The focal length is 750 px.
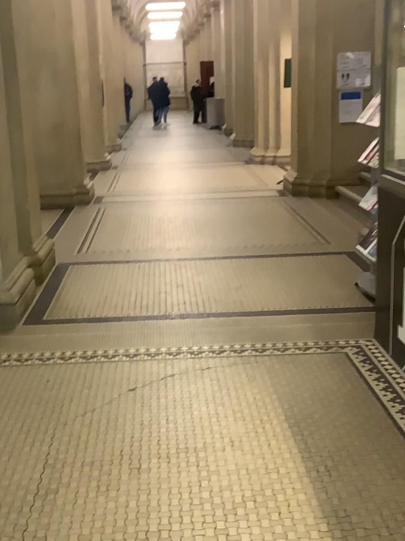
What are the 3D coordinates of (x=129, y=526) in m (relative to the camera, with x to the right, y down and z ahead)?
(-0.26, 0.90, 2.66)

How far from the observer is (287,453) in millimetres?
3163

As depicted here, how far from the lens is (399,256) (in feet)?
12.9

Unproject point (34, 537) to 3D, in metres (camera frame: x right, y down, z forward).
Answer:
(-0.58, 0.92, 2.60)

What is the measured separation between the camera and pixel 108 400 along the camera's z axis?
3713 mm

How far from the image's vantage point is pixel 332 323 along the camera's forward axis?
4709mm

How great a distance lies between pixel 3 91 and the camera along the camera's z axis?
476 centimetres

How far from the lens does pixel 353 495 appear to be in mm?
2831

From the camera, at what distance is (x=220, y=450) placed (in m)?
3.21

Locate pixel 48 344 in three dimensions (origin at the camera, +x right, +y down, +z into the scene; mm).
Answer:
(-922, 443, 4469)

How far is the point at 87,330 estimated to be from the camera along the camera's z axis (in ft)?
15.3

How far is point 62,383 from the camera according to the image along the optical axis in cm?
393
